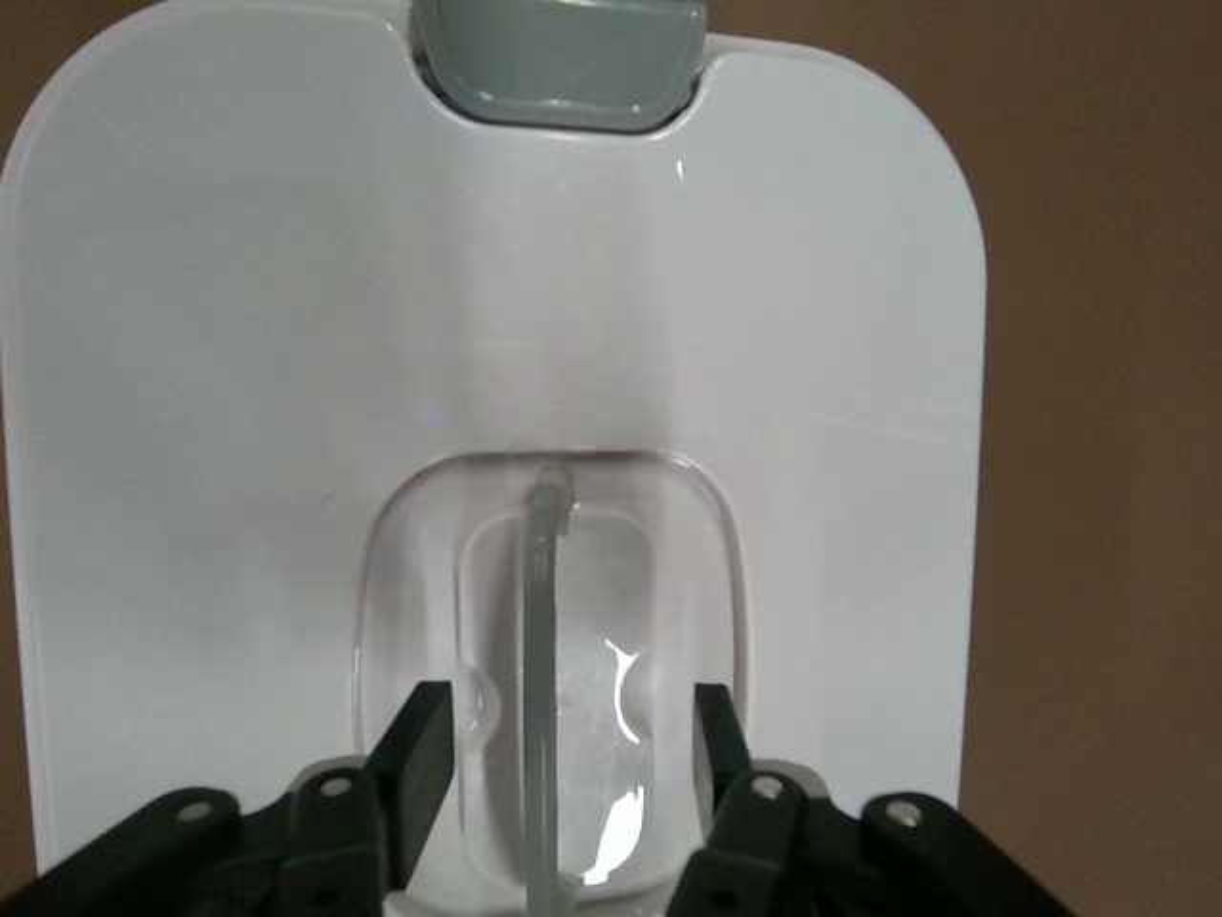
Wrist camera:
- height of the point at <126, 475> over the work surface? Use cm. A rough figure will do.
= 15
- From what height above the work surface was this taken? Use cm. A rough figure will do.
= 32
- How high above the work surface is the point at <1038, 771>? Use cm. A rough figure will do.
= 0
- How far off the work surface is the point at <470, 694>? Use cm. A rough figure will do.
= 15
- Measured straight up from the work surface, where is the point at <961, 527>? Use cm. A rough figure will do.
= 15
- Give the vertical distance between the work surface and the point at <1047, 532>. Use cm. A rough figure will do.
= 0
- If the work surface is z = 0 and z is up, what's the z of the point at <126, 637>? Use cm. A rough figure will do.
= 15
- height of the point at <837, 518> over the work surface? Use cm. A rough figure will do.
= 15
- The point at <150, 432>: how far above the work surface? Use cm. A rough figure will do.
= 15
